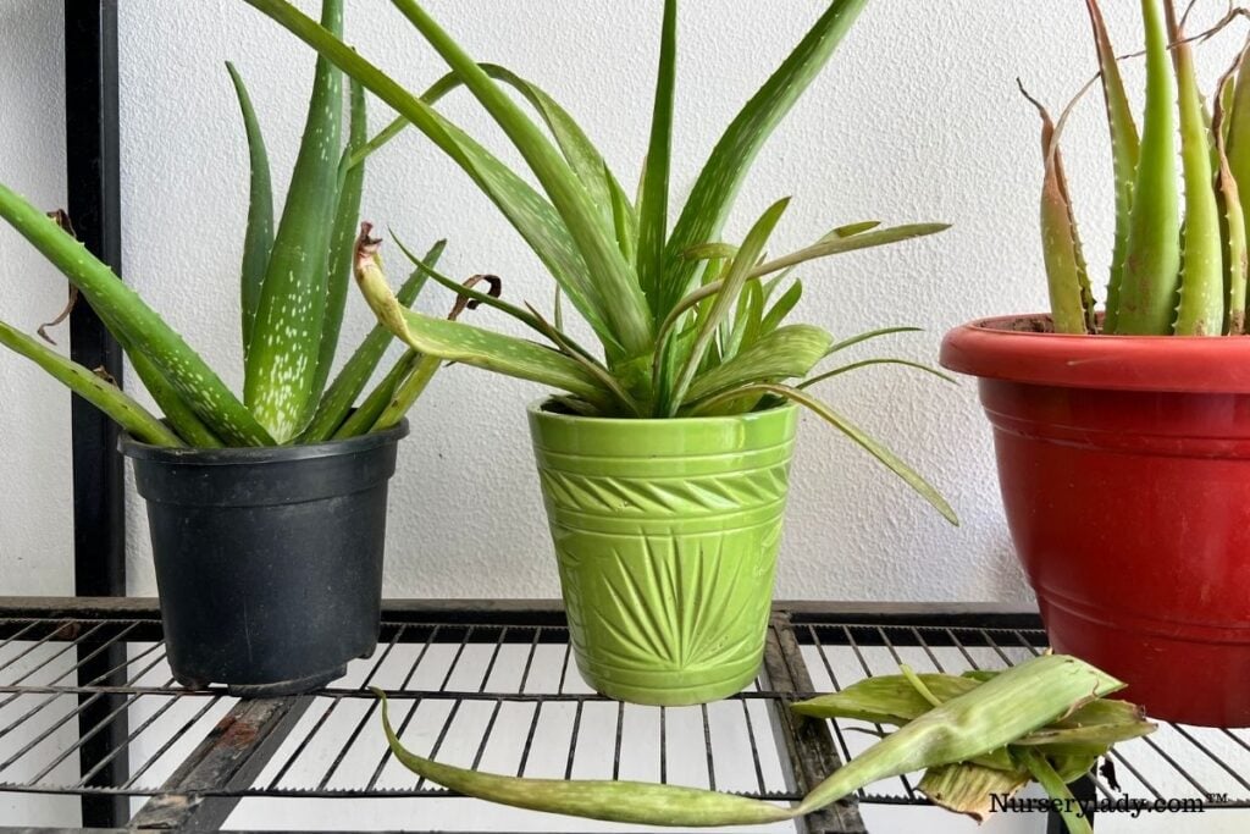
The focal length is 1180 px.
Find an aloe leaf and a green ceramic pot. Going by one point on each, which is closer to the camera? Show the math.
Aloe leaf: at (972, 723), depth: about 50.6 cm
Green ceramic pot: at (667, 545), depth: about 57.4 cm
Depths: 50.6 < 57.4
Closer to the camera: aloe leaf
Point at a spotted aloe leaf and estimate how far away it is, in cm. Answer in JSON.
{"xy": [254, 211], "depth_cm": 65.9}
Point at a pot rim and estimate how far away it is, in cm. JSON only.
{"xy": [260, 453], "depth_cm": 58.0}
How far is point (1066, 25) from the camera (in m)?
0.749
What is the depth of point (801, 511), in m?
0.796
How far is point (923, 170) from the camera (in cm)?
76.2
